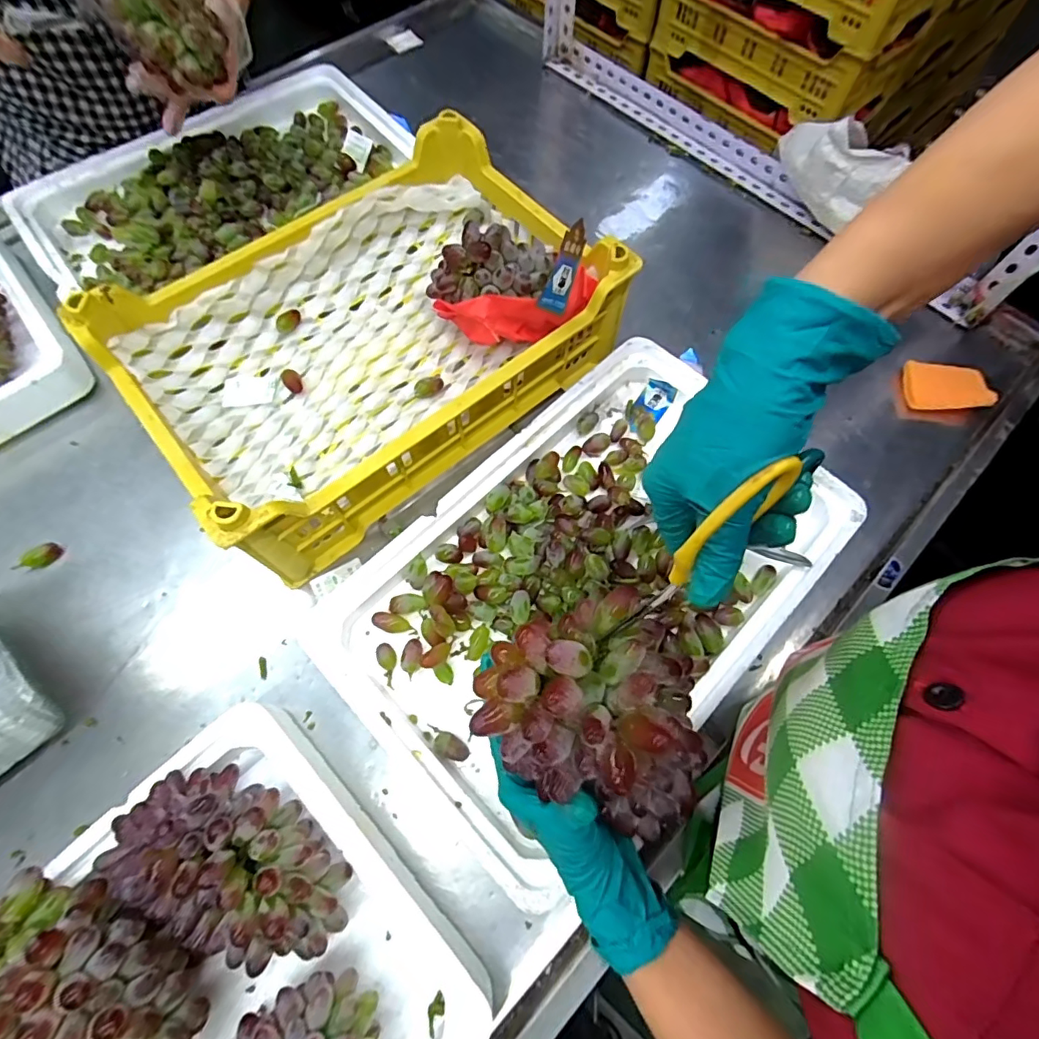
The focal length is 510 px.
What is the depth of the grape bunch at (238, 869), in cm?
35.1
